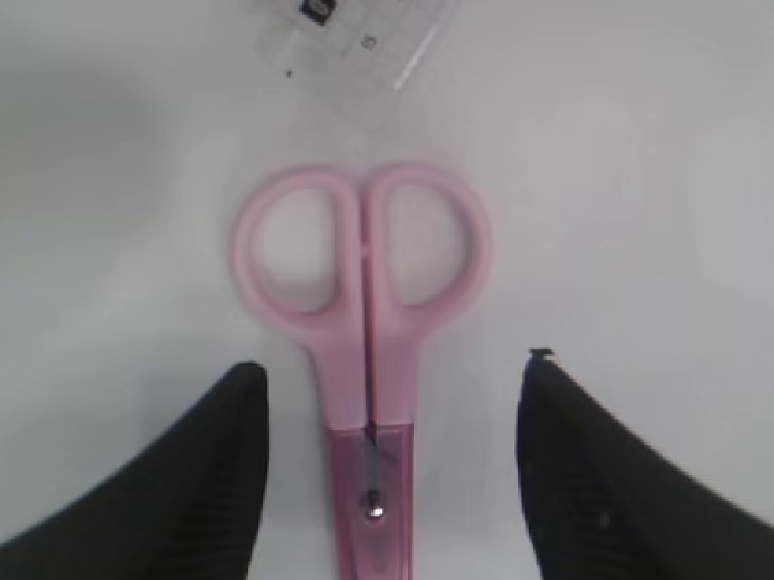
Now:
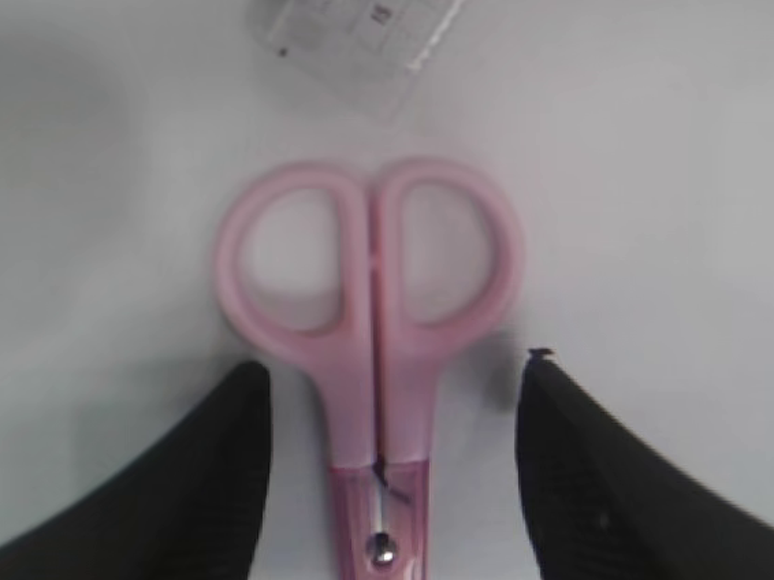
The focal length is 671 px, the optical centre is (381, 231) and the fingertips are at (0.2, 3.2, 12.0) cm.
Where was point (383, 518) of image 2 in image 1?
[374, 476]
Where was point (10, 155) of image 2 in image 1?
[56, 159]
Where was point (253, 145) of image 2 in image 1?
[262, 152]
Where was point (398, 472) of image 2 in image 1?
[387, 434]
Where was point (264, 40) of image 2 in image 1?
[273, 65]
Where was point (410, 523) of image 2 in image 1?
[398, 481]
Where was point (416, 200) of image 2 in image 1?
[401, 197]
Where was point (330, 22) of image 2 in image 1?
[327, 48]
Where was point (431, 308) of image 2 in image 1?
[414, 291]
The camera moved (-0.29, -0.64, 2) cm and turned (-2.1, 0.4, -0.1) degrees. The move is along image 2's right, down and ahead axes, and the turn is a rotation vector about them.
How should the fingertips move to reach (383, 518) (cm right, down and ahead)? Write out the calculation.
Same point in image 1: (374, 476)
Lens distortion: small
Corrected for the turn = (374, 476) rotated by (2.1, -0.4, 0.1) degrees = (369, 448)
Parallax in y = 448 - 518 = -70 px
Pixels from centre = 448 - 231 = 217 px
Depth = (focal length * move down - pixels from centre * move ahead) / parallax = (671 * (-0.64) - 217 * 2) / (-70) = (-429.44 - 434) / (-70) = -863.44 / (-70) = 12.3 cm
Right of the camera = (x - centre x) * depth / focal length = (383 - 381) * 12.3 / 671 = 0.0 cm
Down from the camera = (y - centre y) * depth / focal length = (518 - 231) * 12.3 / 671 = 5.3 cm
Offset = (right, down, depth) - fingertips = (0.0, 5.3, 12.3) - (0.2, 3.2, 12.0) = (-0.2, 2.1, 0.3) cm
Would closing now pinch that exact spot? no
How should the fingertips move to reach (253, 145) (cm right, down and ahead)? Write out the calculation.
Same point in image 1: (262, 152)
Lens distortion: small, but there's too little parallax to triangulate reliably
Depth by eye ≈ 11.1 cm
Right of the camera = (x - centre x) * depth / focal length = (253 - 381) * 11.1 / 671 = -2.1 cm
Down from the camera = (y - centre y) * depth / focal length = (145 - 231) * 11.1 / 671 = -1.4 cm
Offset = (right, down, depth) - fingertips = (-2.1, -1.4, 11.1) - (0.2, 3.2, 12.0) = (-2.3, -4.6, -0.9) cm
Would closing now pinch that exact spot? no
